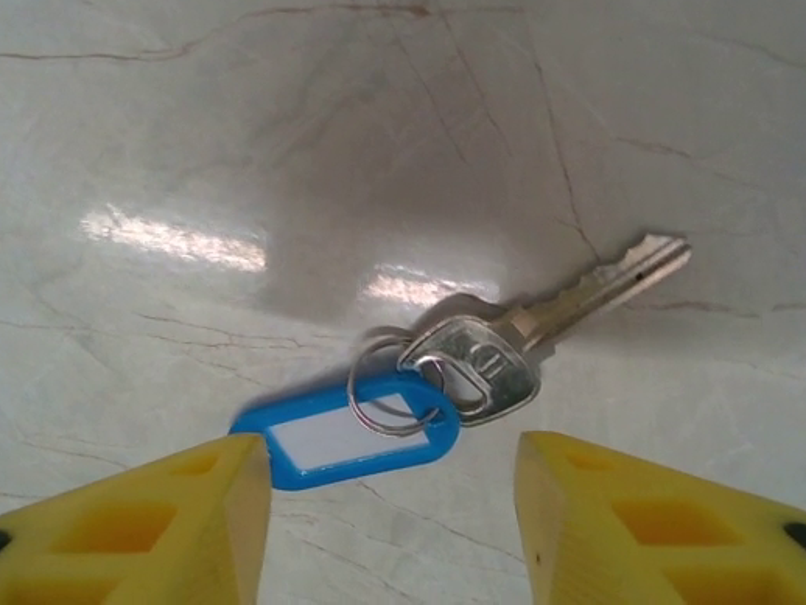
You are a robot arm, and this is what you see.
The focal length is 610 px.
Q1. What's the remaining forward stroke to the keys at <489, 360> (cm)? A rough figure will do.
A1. Roughly 2 cm

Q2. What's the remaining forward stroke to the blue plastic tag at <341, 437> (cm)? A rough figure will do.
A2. Roughly 2 cm

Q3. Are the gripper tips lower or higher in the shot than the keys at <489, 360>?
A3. Lower

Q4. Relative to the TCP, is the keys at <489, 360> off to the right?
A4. Yes

